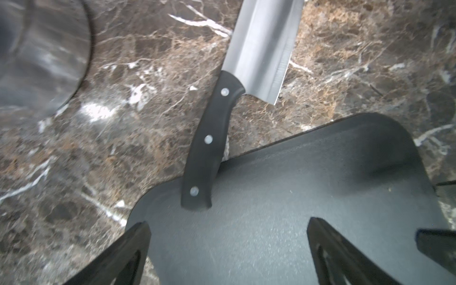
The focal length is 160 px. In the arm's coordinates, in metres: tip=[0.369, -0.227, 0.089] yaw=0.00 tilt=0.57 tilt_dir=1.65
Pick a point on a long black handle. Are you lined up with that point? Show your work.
Long black handle: at (205, 156)
Where the gripper would land: (229, 197)
Gap right in the picture ≈ -0.023 m
Gap up in the picture ≈ 0.040 m
Picture right, in the arm's axes = (cos(yaw), sin(yaw)) = (cos(0.00), sin(0.00)) = (1.000, 0.000)
Picture up, in the arm's axes = (-sin(yaw), cos(yaw)) = (0.000, 1.000)
Move = gap right × picture right + gap up × picture up = -0.023 × (1.000, 0.000) + 0.040 × (0.000, 1.000) = (-0.023, 0.040) m
New position = tip + move = (0.369, -0.227) + (-0.023, 0.040) = (0.346, -0.187) m
Distance to move = √((-0.023)² + 0.040²) = 0.046 m
Lined up (within 0.02 m)? 0.046 ≥ 0.02, so no
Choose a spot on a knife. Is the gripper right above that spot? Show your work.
Knife: at (258, 54)
Where the gripper would land: (229, 197)
Gap right in the picture ≈ 0.033 m
Gap up in the picture ≈ 0.141 m
Picture right, in the arm's axes = (cos(yaw), sin(yaw)) = (cos(0.00), sin(0.00)) = (1.000, 0.000)
Picture up, in the arm's axes = (-sin(yaw), cos(yaw)) = (0.000, 1.000)
Move = gap right × picture right + gap up × picture up = 0.033 × (1.000, 0.000) + 0.141 × (0.000, 1.000) = (0.033, 0.141) m
New position = tip + move = (0.369, -0.227) + (0.033, 0.141) = (0.402, -0.086) m
Distance to move = √(0.033² + 0.141²) = 0.145 m
Lined up (within 0.02 m)? 0.145 ≥ 0.02, so no
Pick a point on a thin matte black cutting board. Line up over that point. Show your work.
Thin matte black cutting board: at (345, 173)
Where the gripper would land: (229, 197)
Gap right in the picture ≈ 0.119 m
Gap up in the picture ≈ 0.023 m
Picture right, in the arm's axes = (cos(yaw), sin(yaw)) = (cos(0.00), sin(0.00)) = (1.000, 0.000)
Picture up, in the arm's axes = (-sin(yaw), cos(yaw)) = (0.000, 1.000)
Move = gap right × picture right + gap up × picture up = 0.119 × (1.000, 0.000) + 0.023 × (0.000, 1.000) = (0.119, 0.023) m
New position = tip + move = (0.369, -0.227) + (0.119, 0.023) = (0.488, -0.204) m
Distance to move = √(0.119² + 0.023²) = 0.121 m
Lined up before moving (within 0.02 m)? 0.121 ≥ 0.02, so no
